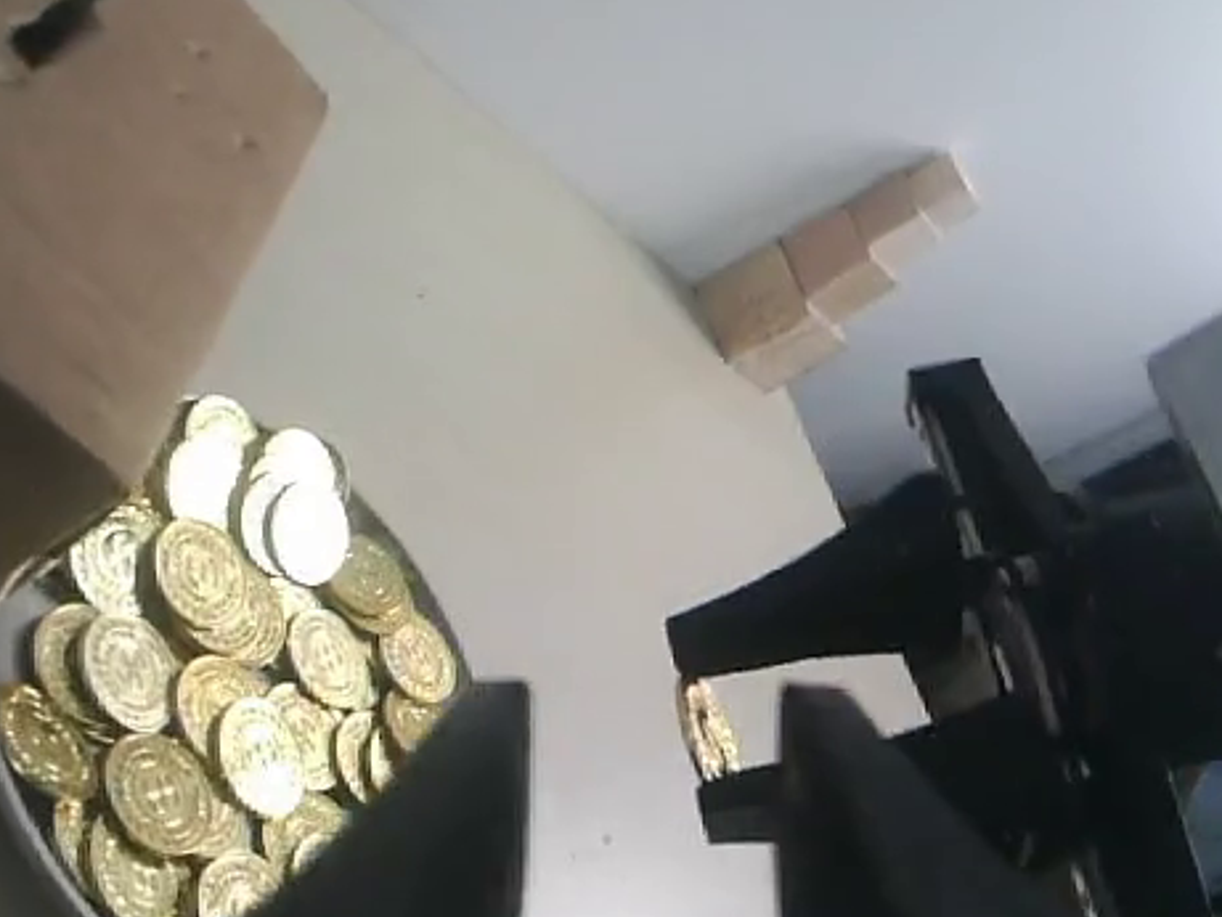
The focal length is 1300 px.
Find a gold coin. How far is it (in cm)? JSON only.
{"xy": [255, 751], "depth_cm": 35.8}
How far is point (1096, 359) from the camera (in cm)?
130.5
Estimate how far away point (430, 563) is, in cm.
49.2
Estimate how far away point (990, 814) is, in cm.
25.5
